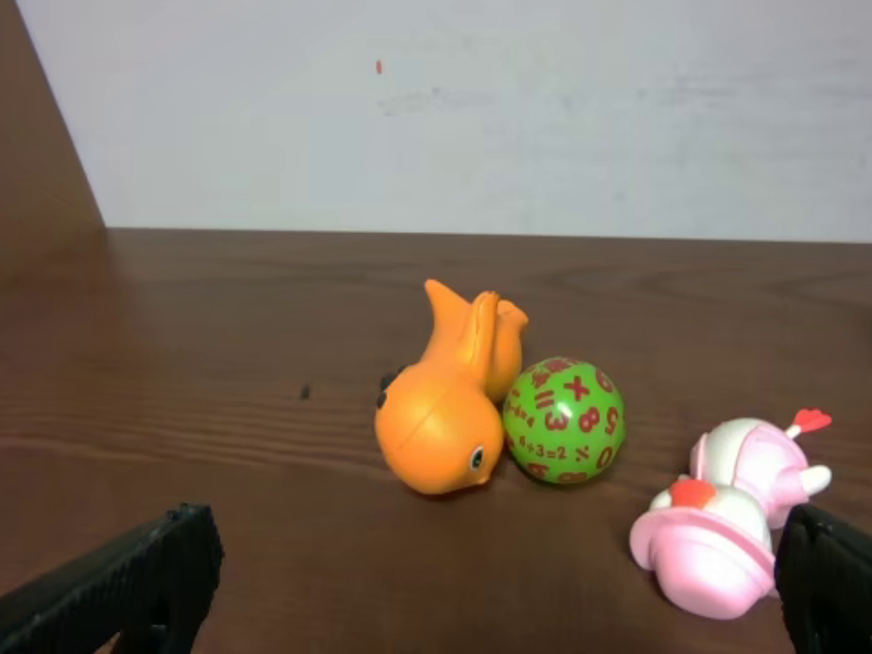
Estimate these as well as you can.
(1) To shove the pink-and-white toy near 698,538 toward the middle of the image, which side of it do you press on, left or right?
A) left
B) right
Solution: B) right
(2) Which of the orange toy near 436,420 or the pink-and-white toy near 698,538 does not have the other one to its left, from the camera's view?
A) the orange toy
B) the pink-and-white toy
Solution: A) the orange toy
